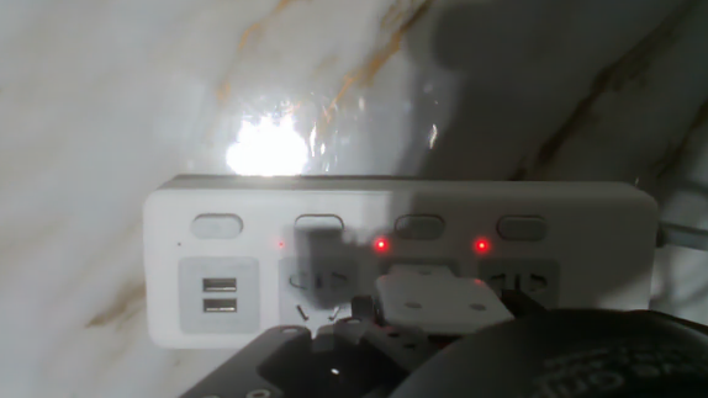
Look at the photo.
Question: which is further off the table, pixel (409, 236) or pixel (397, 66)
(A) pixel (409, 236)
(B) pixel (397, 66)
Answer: A

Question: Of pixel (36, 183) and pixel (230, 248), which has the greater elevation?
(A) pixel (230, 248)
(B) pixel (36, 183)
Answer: A

